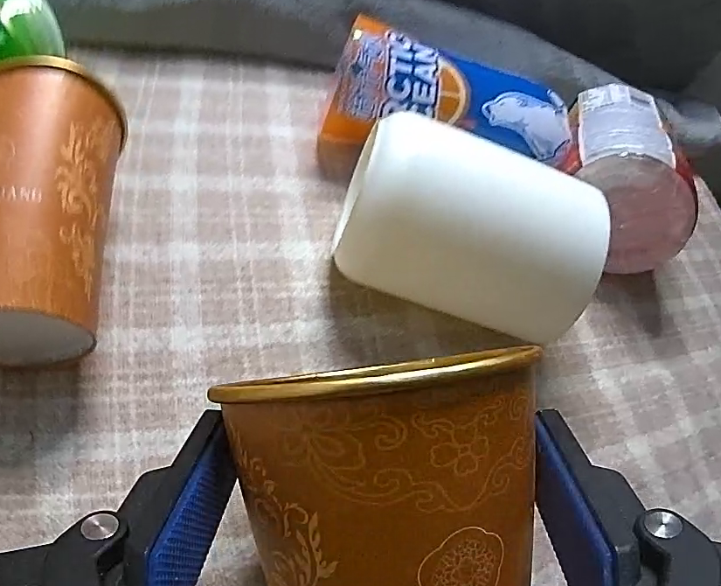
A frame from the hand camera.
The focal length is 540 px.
In this image, the depth of the orange cup at <392, 540> is roughly 3.3 inches.
The orange cup at <392, 540> and point <526, 302> are 5.2 inches apart.
In the real scene, point <123, 259> and point <535, 146> are separated by 7.7 inches, point to point.
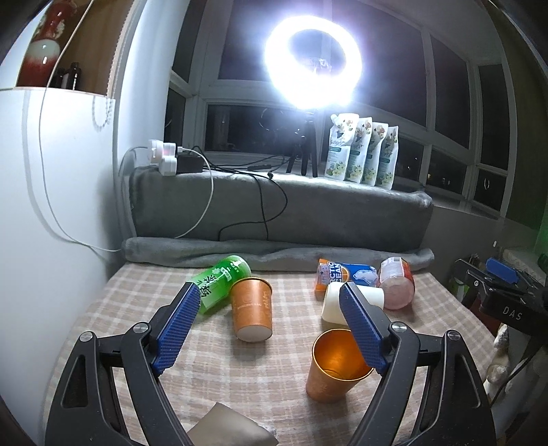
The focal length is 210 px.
In this image, the depth of the orange cup at <252, 313> is roughly 10.8 inches.
The checked cloth at <137, 309> and point <190, 384> are 6.9 inches apart.
In the real scene, point <266, 401> and the green can at <219, 286> are separated by 7.7 inches, point to point.
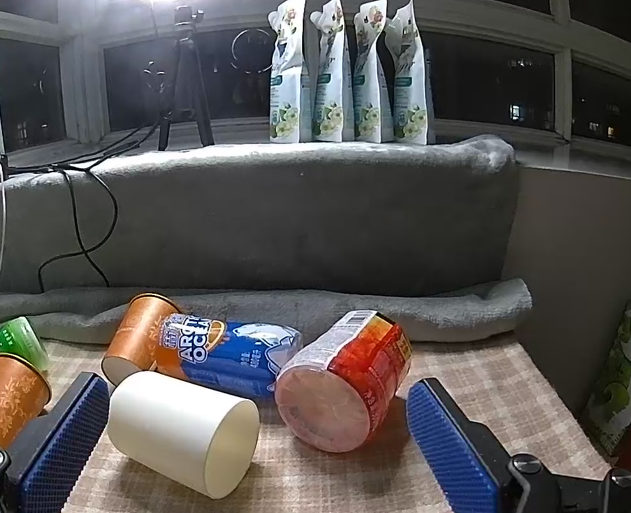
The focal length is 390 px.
In this image, the depth of the white cup at <185, 433> is roughly 8.4 inches.
The white cup at <185, 433> and point <225, 72> are 43.1 inches apart.
In the real scene, point <167, 19> and point <553, 45> are separated by 50.1 inches, point to point.
